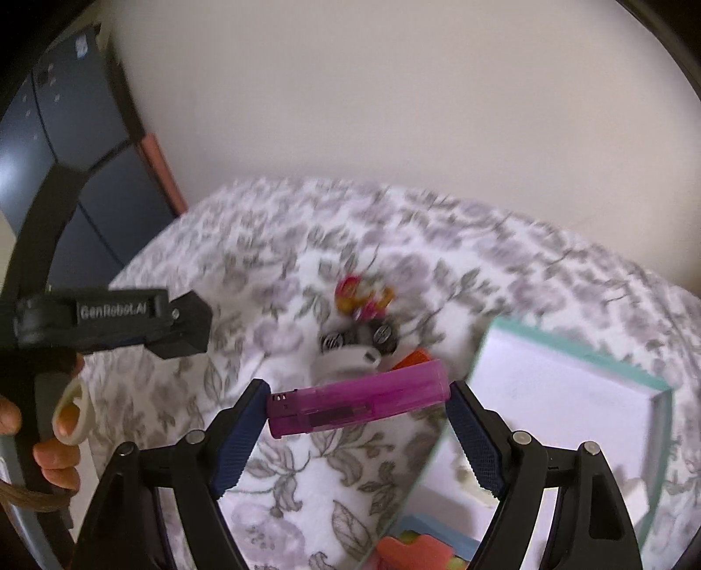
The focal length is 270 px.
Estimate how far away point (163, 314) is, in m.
0.107
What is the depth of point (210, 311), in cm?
18.0
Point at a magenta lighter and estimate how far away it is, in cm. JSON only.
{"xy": [359, 400], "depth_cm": 10.8}
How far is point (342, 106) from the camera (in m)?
0.403
